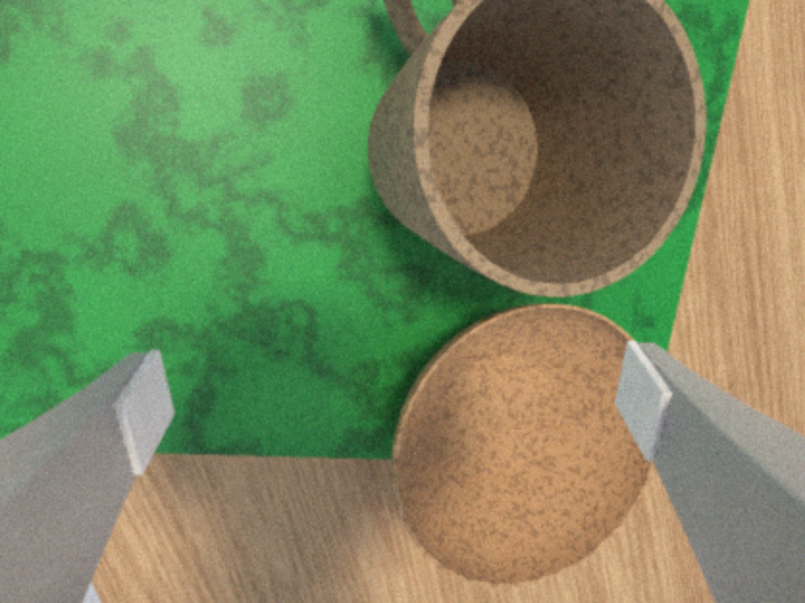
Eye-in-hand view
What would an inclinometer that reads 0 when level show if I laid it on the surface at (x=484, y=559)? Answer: Around 63 degrees
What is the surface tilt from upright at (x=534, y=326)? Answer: Around 45 degrees
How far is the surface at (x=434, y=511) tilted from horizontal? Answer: Around 48 degrees
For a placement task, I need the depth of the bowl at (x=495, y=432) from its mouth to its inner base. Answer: Around 0.040 metres
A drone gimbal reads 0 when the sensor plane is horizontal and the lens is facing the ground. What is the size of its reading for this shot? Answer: Around 20 degrees
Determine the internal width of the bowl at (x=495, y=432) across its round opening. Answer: Around 0.128 metres
